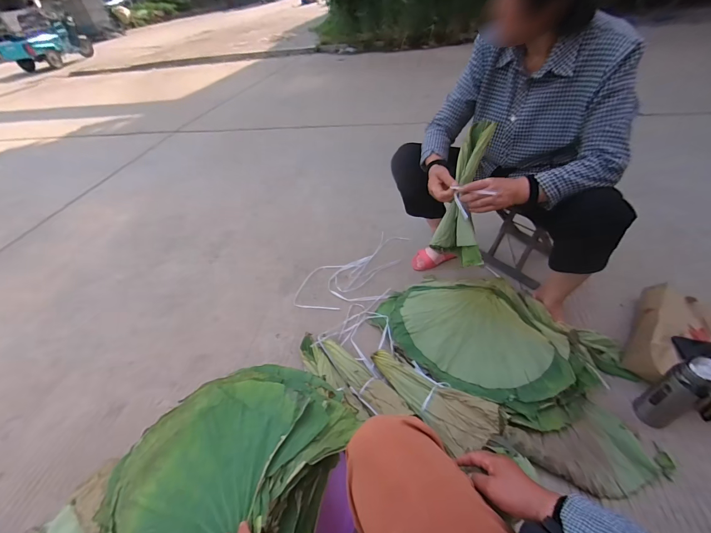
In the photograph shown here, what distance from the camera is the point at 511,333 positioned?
1085 millimetres

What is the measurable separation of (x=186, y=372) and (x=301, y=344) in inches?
16.50

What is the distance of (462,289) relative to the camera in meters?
1.222

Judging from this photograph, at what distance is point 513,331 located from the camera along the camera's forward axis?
108.8 cm

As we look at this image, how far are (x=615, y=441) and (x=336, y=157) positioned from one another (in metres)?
2.321

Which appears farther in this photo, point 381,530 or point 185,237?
point 185,237

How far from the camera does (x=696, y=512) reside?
76.7cm

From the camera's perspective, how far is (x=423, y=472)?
0.476 metres

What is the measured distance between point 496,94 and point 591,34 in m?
0.240

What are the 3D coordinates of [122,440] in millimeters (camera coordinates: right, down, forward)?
(-719, 537, 1011)

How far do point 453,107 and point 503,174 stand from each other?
26.8cm

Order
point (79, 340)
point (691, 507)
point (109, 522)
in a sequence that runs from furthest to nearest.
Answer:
point (79, 340) > point (691, 507) > point (109, 522)

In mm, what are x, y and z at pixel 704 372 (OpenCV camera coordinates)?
(827, 251, 775)

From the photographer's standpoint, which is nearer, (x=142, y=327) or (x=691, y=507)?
(x=691, y=507)

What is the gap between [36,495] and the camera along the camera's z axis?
0.916 meters

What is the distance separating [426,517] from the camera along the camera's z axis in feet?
1.483

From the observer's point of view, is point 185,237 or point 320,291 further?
point 185,237

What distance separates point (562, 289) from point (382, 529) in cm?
86.4

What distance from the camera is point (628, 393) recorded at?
0.981 metres

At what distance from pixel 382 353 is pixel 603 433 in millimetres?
642

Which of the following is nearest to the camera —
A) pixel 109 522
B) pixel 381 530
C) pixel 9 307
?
pixel 381 530

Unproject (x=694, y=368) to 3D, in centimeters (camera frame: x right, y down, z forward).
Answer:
(81.3, 24.5, 78.4)

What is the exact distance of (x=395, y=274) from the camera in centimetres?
143.9
